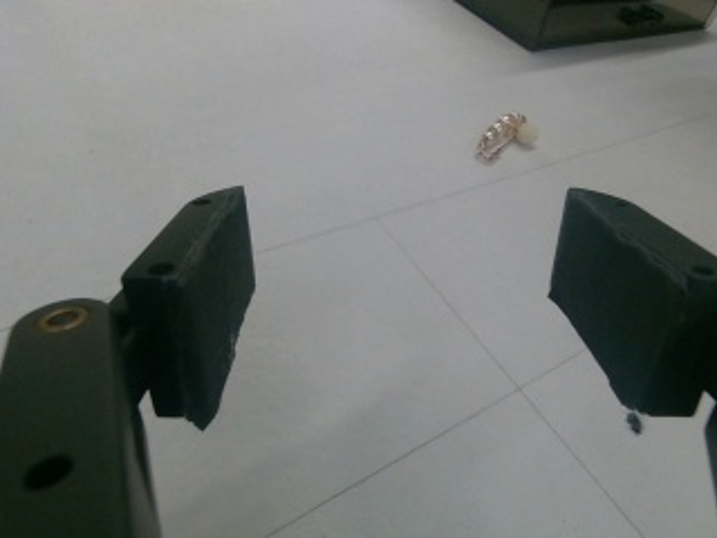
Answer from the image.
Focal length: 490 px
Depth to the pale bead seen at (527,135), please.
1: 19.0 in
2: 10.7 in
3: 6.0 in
2: 10.7 in
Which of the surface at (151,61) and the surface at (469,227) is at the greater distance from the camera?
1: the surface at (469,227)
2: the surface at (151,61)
2: the surface at (151,61)
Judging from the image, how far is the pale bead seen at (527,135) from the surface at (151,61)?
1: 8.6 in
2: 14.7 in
1: 8.6 in
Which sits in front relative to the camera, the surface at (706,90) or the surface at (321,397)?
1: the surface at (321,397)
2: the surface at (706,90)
1: the surface at (321,397)
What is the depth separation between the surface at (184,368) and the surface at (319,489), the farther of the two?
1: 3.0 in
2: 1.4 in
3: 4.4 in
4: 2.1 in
4: 2.1 in
